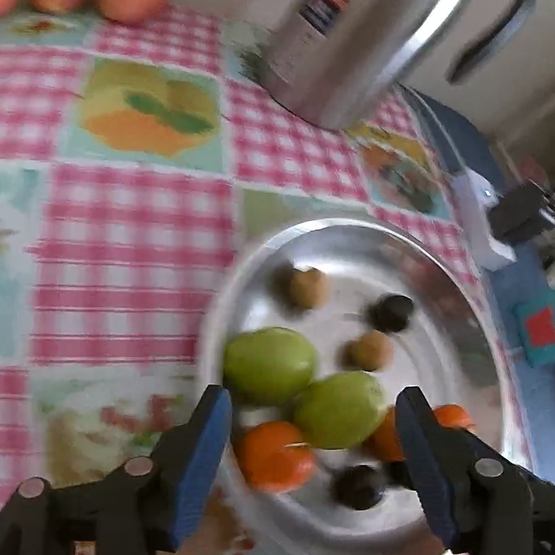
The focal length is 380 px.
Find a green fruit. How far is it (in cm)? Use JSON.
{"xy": [341, 409], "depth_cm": 17.3}
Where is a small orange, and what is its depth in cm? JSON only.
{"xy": [276, 462], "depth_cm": 16.2}
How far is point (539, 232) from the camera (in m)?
0.344
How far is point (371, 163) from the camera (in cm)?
34.6
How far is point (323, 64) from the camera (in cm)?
27.8
